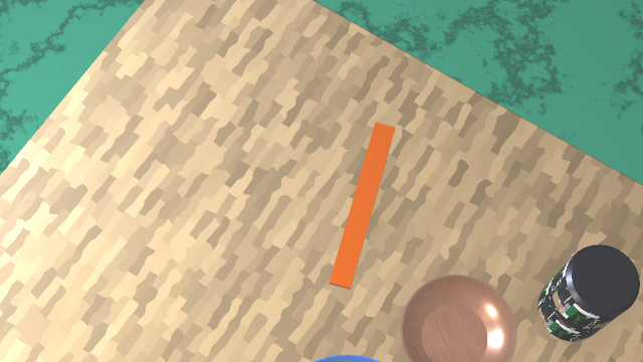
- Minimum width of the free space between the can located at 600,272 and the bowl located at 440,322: 33mm
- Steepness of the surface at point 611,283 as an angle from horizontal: 0 deg
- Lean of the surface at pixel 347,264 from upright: 90 deg
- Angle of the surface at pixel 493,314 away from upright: 48 deg
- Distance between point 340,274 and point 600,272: 259mm
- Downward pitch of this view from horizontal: 69 deg
